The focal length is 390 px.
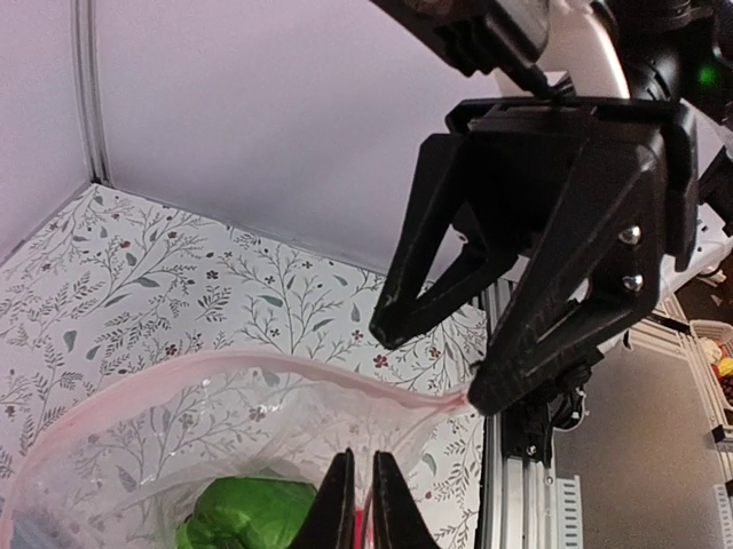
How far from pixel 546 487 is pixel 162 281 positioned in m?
0.55

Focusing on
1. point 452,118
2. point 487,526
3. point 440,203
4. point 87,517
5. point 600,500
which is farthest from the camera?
point 600,500

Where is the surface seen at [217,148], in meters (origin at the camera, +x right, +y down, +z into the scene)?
(-0.225, -0.187, 0.555)

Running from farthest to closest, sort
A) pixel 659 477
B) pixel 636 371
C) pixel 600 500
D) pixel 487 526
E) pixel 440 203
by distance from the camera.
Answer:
pixel 636 371
pixel 659 477
pixel 600 500
pixel 487 526
pixel 440 203

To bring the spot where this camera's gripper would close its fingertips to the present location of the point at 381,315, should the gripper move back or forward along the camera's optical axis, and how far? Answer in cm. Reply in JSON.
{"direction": "forward", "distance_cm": 3.7}

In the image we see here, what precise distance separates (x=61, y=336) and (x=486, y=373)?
48.5cm

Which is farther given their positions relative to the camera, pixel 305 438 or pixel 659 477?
pixel 659 477

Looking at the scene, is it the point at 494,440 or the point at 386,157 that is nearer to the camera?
the point at 494,440

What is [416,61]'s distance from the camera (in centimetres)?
43.3

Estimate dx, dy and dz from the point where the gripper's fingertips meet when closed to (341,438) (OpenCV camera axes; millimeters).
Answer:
(-22, 125, 287)

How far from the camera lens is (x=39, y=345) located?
350 millimetres

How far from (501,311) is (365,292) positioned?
0.710 ft

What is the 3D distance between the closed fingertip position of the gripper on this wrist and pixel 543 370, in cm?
5.6

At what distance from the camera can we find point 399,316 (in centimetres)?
13.2

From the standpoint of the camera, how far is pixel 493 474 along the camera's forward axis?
38.5 centimetres

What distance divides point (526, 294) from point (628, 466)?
53.6cm

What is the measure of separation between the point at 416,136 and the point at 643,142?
0.45 metres

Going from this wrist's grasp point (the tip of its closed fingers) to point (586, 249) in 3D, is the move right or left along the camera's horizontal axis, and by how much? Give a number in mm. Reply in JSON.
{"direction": "right", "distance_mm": 54}

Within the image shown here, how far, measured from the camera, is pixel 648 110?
86 millimetres

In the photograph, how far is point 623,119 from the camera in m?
0.10

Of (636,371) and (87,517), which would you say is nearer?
(87,517)

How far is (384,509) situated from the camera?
2.61 inches

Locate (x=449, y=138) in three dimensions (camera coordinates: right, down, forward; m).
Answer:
(0.031, -0.047, 0.134)

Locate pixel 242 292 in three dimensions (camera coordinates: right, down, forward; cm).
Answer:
(-15.7, 3.0, 49.1)

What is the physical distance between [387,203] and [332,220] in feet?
0.31

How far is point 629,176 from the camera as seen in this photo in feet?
0.26

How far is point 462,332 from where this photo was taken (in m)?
0.53
